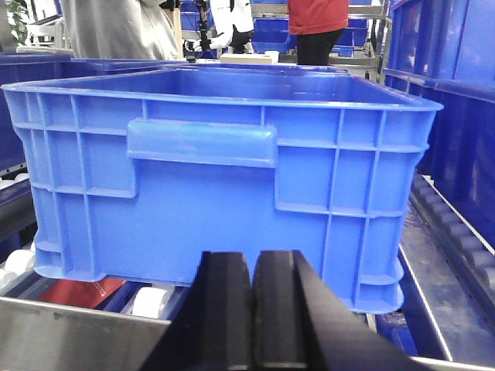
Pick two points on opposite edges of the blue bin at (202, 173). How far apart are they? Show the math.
Actual span ≈ 28.6 cm
Opposite edges: (24, 154), (407, 196)
Span in pixels = √((407 − 24)² + (196 − 154)²) = 385 px
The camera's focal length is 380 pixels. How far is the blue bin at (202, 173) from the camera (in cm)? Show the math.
Distance from the camera = focal length × actual span ÷ span in pixels = 380 × 28.6 ÷ 385 = 28.2 cm
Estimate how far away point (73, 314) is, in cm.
26.4
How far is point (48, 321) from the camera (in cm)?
26.8
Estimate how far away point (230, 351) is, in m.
0.070
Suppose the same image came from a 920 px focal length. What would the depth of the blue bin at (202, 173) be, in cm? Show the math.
Distance from the camera = focal length × actual span ÷ span in pixels = 920 × 28.6 ÷ 385 = 68.3 cm
